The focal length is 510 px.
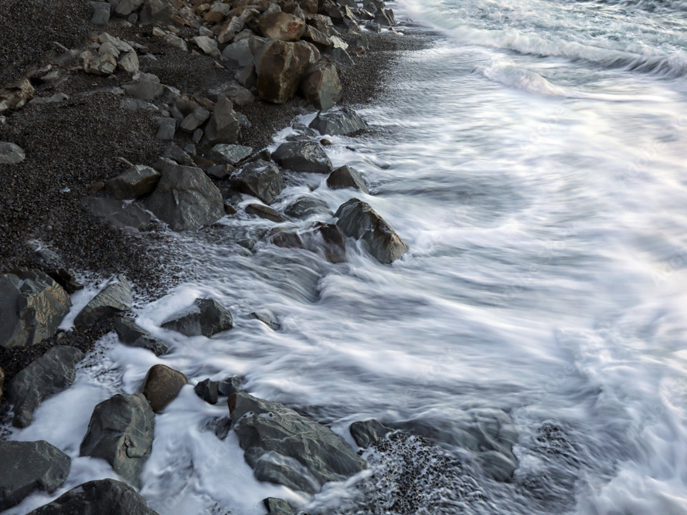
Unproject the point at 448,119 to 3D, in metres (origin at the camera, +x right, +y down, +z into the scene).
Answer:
(1.30, -1.71, 6.27)

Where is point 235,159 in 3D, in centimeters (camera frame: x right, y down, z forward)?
(-95, -87, 450)

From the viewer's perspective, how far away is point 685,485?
219 cm

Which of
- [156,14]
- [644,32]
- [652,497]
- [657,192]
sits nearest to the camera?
[652,497]

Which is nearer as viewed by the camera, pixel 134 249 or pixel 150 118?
pixel 134 249

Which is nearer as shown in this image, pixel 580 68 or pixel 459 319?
pixel 459 319

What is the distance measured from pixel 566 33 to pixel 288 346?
8513 mm

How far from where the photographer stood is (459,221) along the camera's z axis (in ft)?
14.4

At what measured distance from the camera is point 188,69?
5877 millimetres

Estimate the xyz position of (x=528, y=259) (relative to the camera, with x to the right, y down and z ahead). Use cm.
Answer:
(142, 1, 389)

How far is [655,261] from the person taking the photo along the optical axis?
3.72 m

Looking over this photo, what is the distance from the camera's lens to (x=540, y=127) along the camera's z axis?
601cm

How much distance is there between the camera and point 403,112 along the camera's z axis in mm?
6204

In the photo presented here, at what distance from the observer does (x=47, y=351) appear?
8.57 ft

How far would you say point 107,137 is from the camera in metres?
4.30

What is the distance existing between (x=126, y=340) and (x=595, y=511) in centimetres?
241

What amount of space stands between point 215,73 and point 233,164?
2.05 m

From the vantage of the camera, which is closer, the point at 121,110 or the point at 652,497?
the point at 652,497

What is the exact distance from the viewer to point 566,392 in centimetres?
264

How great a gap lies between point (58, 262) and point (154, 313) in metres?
0.71

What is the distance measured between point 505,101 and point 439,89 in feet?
3.00

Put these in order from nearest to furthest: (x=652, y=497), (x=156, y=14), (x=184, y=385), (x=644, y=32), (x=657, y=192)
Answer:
1. (x=652, y=497)
2. (x=184, y=385)
3. (x=657, y=192)
4. (x=156, y=14)
5. (x=644, y=32)

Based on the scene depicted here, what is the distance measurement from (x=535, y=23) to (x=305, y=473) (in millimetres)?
9983
